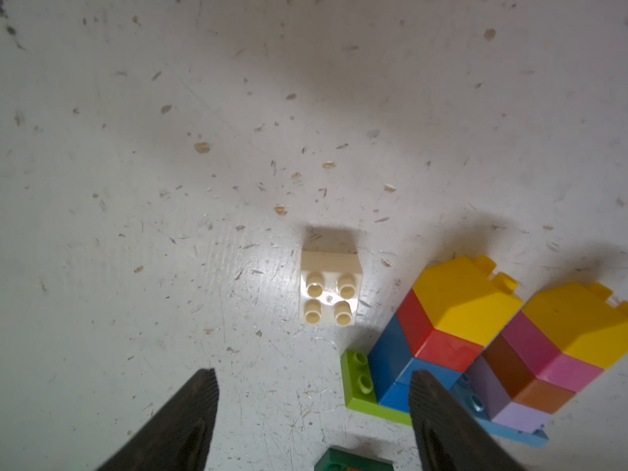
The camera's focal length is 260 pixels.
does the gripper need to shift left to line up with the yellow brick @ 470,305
no
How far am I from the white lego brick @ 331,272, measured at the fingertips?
4.8 centimetres
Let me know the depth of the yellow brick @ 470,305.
12.2 centimetres
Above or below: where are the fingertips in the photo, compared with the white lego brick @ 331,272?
below
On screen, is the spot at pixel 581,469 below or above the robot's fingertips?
below
